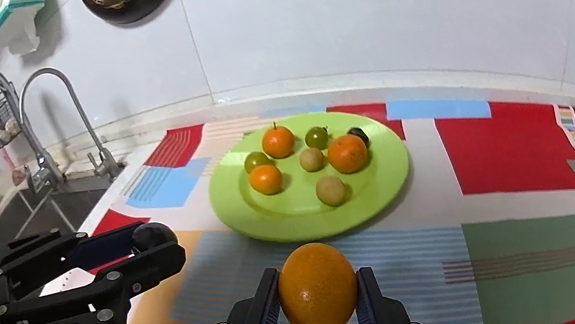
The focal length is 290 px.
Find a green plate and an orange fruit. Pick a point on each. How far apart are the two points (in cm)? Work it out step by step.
Green plate: at (293, 215), depth ≈ 27.1 cm
Orange fruit: at (317, 278), depth ≈ 10.2 cm
Difference in the image plane ≈ 2.6 cm
Depth difference = 27.1 − 10.2 = 16.9 cm
Straight-line distance = √(difference in the image plane² + depth difference²) = √(2.6² + 16.9²) = 17.1 cm
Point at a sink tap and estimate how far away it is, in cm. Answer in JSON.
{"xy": [108, 166], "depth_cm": 42.8}
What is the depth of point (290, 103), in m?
0.410
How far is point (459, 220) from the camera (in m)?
0.238
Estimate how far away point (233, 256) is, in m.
0.251
